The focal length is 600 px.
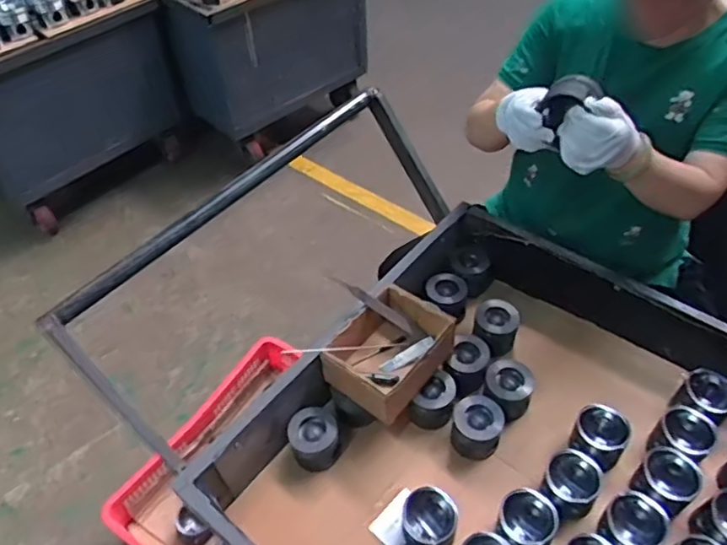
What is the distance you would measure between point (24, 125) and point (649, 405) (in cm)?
200.8

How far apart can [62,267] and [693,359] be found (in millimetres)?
1986

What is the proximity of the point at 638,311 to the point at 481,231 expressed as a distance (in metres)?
0.330

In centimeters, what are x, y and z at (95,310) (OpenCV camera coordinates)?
(-87.8, 12.6, 197.6)

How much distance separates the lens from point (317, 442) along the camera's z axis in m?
1.014

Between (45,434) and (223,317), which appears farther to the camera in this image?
(223,317)

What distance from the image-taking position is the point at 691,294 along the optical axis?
3.861ft

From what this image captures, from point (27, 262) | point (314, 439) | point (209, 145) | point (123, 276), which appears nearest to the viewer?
point (123, 276)

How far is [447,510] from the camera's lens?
914mm

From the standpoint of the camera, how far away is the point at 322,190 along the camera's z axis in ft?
7.238

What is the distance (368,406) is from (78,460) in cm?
100.8

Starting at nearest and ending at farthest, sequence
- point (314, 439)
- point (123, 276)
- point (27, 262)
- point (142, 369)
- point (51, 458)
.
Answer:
1. point (123, 276)
2. point (314, 439)
3. point (51, 458)
4. point (142, 369)
5. point (27, 262)

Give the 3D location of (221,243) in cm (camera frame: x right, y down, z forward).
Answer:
(-48.4, -9.9, 205.4)

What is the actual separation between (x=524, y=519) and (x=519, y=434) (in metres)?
0.158

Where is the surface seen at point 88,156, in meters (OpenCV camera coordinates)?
(-0.994, -0.419, 2.176)

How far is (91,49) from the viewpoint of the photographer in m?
1.987

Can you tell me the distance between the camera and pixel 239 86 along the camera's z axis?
82.50 inches

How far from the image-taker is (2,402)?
5.612 feet

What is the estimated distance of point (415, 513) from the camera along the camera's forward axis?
3.030 ft

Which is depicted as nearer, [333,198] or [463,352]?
[463,352]

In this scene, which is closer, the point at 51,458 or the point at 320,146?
the point at 51,458

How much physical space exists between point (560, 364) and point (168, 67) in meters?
1.742

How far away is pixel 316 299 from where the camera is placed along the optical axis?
192.5 centimetres
